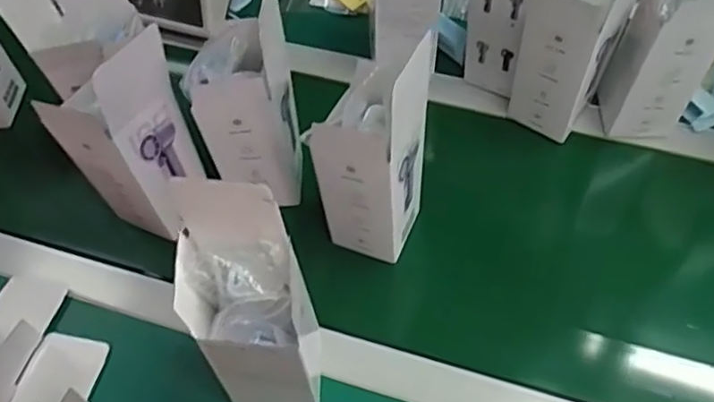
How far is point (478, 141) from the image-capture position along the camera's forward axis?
29.55 inches

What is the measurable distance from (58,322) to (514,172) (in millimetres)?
526

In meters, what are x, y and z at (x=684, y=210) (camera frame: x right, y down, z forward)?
(0.423, 0.013, 0.787)

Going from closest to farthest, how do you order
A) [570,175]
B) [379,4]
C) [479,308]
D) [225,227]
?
[225,227], [379,4], [570,175], [479,308]

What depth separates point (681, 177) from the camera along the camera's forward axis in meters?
0.75

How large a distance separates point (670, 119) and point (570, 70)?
0.499 feet

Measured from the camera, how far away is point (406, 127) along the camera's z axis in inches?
19.51

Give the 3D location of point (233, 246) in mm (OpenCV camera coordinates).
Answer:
(-85, 31, 430)

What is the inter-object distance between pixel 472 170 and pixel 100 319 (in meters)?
0.45

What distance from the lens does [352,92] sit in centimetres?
50.9

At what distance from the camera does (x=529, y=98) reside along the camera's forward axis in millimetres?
662

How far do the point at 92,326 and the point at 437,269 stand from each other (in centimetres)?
41.3

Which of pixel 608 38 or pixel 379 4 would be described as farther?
pixel 379 4

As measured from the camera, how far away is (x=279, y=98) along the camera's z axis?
0.56 meters

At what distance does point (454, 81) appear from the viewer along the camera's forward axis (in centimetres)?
73.4

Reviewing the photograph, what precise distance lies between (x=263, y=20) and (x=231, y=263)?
19.2 cm

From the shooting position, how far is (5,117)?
0.75m

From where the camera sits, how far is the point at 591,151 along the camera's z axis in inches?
28.46

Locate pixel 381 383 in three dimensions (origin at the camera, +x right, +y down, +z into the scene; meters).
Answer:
(0.024, 0.174, 0.590)

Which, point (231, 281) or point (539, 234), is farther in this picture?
point (539, 234)

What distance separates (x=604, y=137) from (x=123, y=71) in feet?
1.64

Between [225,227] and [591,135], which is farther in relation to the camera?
[591,135]

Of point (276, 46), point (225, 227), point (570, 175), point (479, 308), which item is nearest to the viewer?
point (225, 227)
